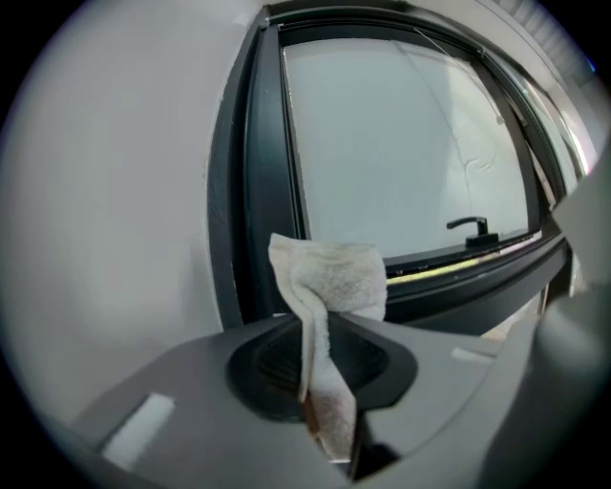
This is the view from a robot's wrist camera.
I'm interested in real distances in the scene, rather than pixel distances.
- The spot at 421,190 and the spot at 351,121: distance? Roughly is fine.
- 19 centimeters.
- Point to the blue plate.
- Can't see any blue plate.
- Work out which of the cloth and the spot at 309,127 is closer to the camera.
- The cloth.
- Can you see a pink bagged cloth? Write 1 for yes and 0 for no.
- 0
